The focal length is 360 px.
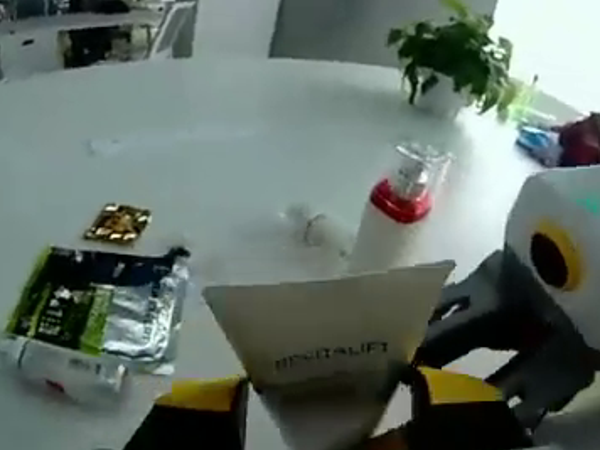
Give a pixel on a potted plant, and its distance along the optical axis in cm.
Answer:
(450,61), 80.6 cm

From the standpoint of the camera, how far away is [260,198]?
1.453 ft

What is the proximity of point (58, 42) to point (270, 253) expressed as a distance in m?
2.209

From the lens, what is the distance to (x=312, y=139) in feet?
2.039

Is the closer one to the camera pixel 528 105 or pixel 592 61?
pixel 528 105

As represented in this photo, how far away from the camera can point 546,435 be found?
0.202 m

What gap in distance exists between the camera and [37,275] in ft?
0.893

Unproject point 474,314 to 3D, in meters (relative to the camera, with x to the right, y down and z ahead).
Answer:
(0.084, 0.044, 0.156)

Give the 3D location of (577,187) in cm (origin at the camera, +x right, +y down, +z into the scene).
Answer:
(9.6, -1.2, 9.7)

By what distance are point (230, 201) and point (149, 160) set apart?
150 mm

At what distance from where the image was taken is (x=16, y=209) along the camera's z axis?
33.5 centimetres

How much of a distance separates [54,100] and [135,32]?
11.159ft

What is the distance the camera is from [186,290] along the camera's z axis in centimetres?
30.4

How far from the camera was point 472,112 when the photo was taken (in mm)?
1136

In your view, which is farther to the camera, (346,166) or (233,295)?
(346,166)

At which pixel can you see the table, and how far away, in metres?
(21,171), 0.397 metres

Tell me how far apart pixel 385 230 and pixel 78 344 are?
0.250 metres

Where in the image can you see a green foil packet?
(96, 302)

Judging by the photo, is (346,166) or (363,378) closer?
(363,378)

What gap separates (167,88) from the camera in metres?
0.749
